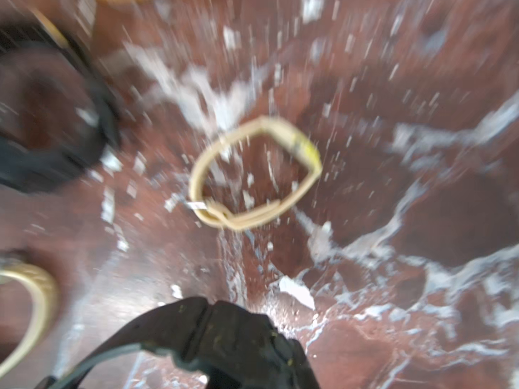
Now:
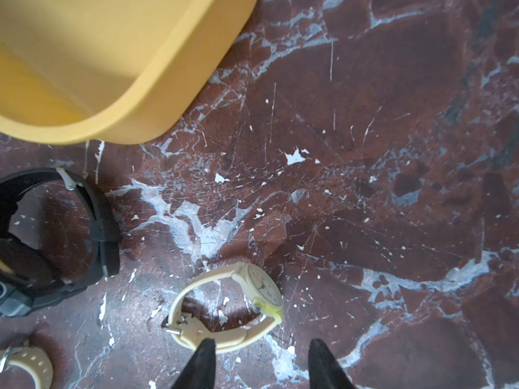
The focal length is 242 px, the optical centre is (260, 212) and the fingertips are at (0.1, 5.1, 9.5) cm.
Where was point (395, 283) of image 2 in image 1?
[432, 136]
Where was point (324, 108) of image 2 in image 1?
out of view
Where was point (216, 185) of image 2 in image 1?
[225, 40]
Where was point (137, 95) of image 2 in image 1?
out of view
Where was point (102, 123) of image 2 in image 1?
out of view
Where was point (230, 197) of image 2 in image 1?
[243, 54]
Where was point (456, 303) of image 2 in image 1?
[494, 151]
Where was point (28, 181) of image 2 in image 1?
out of view
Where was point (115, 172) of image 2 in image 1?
[104, 37]
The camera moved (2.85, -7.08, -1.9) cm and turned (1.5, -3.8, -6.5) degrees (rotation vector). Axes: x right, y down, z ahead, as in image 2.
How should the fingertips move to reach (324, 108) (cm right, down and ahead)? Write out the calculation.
Match in image 1: out of view, so can't triangulate
Depth by eye: about 15.4 cm
Right of the camera: about 4.1 cm
Down from the camera: about -6.2 cm
Offset = (right, down, depth) - fingertips = (4.1, -6.2, 15.4) - (0.1, 5.1, 9.5) = (4.0, -11.3, 5.9) cm
Between the fingers? no
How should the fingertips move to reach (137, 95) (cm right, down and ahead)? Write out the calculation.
Match in image 1: out of view, so can't triangulate
Depth by eye: about 9.1 cm
Right of the camera: about -4.6 cm
Down from the camera: about -4.1 cm
Offset = (right, down, depth) - fingertips = (-4.6, -4.1, 9.1) - (0.1, 5.1, 9.5) = (-4.7, -9.2, -0.4) cm
Between the fingers? no
